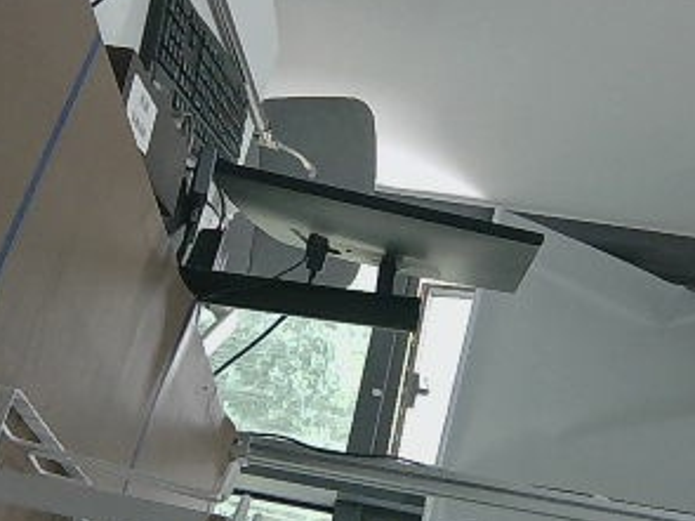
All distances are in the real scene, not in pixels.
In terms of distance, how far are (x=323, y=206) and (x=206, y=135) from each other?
407mm

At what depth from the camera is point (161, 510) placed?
663mm

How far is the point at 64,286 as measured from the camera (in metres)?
0.801

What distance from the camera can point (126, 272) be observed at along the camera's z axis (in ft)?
3.040

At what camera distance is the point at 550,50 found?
99.04 inches

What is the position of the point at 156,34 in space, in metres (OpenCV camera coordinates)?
(-0.206, -0.244, 1.178)

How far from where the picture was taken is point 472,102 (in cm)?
273.9

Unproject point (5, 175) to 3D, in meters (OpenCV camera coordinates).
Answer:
(-0.212, -0.053, 0.677)

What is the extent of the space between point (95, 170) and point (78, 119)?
5.7 centimetres

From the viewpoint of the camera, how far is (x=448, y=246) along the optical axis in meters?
1.100

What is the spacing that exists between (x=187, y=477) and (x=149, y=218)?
39.7 cm

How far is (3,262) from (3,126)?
0.089 meters

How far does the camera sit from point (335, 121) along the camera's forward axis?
87.89 inches

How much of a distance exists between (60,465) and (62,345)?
0.096 metres

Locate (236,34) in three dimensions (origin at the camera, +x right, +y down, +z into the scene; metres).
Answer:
(-0.151, -0.308, 1.487)

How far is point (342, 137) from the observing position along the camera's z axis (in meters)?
2.261

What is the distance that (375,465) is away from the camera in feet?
4.652
